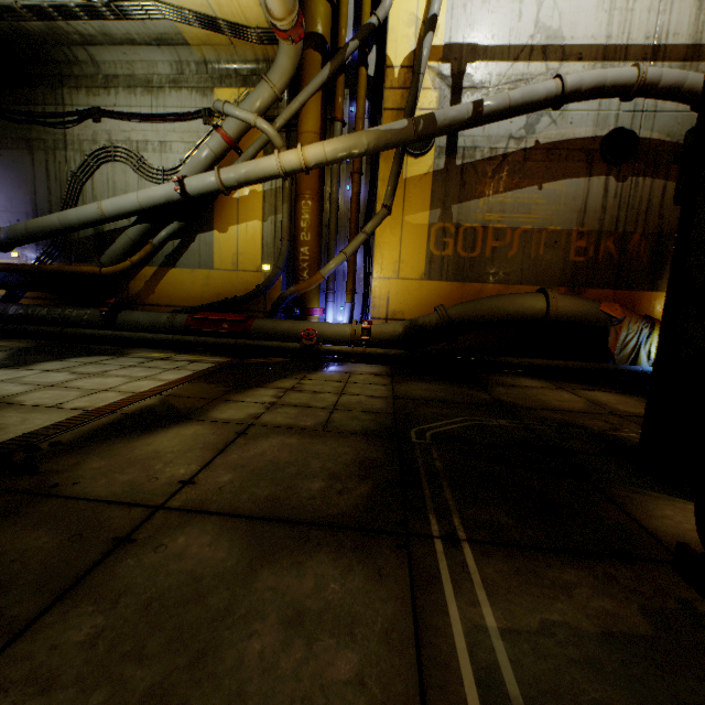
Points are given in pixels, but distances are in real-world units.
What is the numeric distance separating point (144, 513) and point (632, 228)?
1095 centimetres

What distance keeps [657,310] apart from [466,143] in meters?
6.21

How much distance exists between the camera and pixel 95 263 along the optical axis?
9094 mm

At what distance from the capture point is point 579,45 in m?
8.06

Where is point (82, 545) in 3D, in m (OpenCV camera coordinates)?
(-1.38, 0.99, 1.80)

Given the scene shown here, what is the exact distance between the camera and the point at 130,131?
30.3 ft

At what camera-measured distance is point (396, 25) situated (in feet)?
27.4

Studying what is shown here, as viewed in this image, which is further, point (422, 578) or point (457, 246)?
point (457, 246)

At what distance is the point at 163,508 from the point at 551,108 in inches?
393

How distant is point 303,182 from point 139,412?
23.2ft

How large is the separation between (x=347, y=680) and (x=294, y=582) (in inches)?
19.3

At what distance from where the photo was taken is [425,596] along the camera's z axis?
1.60 metres

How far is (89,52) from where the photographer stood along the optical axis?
8.82 m

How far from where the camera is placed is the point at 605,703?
1203mm

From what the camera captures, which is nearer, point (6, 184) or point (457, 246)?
point (457, 246)

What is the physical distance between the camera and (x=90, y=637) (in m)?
1.33

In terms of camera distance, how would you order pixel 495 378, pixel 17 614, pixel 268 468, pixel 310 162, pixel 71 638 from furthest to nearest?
pixel 310 162 > pixel 495 378 > pixel 268 468 > pixel 17 614 > pixel 71 638

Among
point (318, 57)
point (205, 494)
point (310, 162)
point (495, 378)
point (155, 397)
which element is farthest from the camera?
point (318, 57)

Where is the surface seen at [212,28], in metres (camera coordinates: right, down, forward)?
(-3.06, -7.07, 7.69)

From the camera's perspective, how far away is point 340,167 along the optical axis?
932 cm

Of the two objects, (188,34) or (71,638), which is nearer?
(71,638)

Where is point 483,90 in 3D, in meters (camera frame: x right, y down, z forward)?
(3.10, -6.21, 8.37)

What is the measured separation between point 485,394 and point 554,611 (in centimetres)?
409
